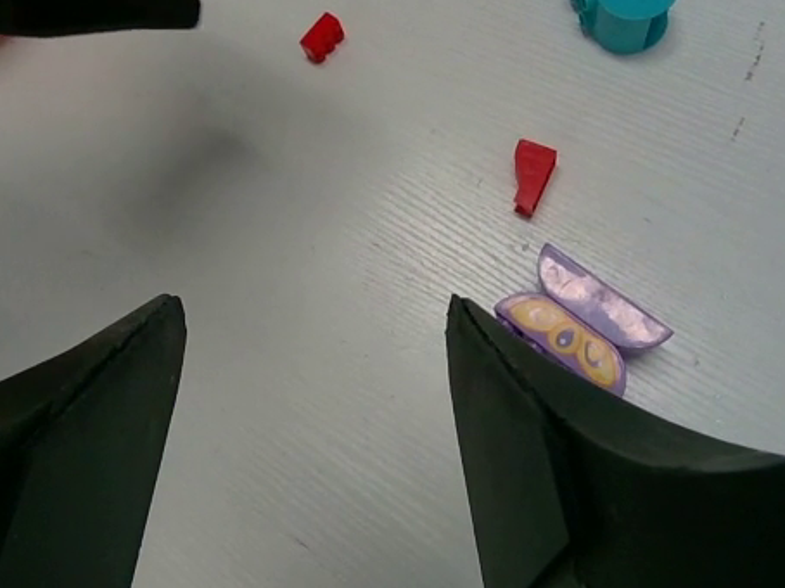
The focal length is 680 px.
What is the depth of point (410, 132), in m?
0.365
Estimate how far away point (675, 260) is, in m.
0.313
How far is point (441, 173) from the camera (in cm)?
35.4
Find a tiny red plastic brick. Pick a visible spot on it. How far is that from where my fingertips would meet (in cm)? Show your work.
Where the fingertips would meet: pixel (313, 314), depth: about 14.9 cm
Tiny red plastic brick: pixel (325, 37), depth: about 38.0 cm
Forward = object depth - fingertip depth = 38.0 - 14.9 = 23.1 cm
Right of the fingertips: about -0.3 cm
Down from the fingertips: about -13.0 cm
Total distance = sqrt(forward^2 + right^2 + down^2) = sqrt(23.1^2 + (-0.3)^2 + (-13.0)^2) = 26.5 cm
